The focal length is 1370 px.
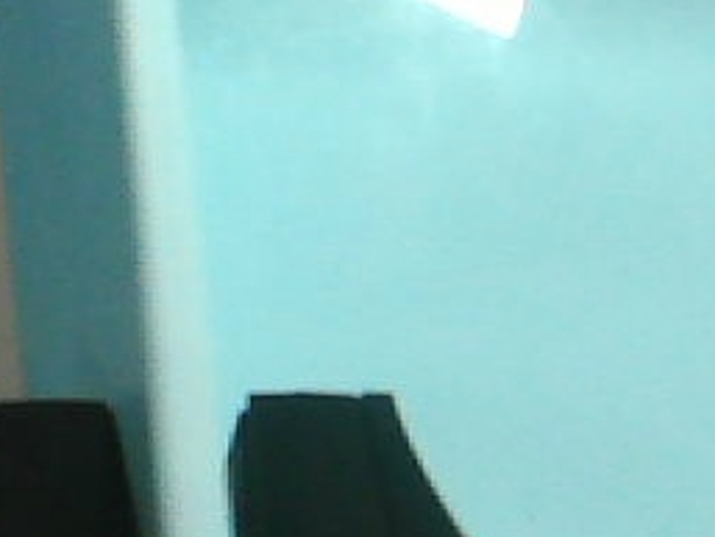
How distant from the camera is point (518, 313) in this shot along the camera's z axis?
229 mm

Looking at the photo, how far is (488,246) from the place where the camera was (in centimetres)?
23.2

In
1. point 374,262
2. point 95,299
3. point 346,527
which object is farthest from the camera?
point 374,262

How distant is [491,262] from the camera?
0.231m

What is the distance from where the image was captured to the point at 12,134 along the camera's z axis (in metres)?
0.187

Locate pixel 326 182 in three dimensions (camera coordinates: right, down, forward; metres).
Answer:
(-0.005, -0.014, 0.234)

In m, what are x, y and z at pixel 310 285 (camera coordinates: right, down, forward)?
(-0.008, 0.003, 0.226)

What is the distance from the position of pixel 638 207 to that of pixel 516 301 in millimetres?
26

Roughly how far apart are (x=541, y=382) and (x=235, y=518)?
0.135m

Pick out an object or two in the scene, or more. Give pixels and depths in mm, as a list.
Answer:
- blue bin (605,129): 237 mm

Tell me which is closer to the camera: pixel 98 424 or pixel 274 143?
pixel 98 424

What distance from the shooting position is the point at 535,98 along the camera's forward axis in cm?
23.8

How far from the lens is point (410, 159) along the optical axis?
0.236 metres

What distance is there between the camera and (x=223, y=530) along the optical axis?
9.4 centimetres

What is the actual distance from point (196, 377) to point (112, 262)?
2.0cm

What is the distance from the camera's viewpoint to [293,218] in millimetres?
231

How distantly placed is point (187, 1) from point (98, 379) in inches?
5.10
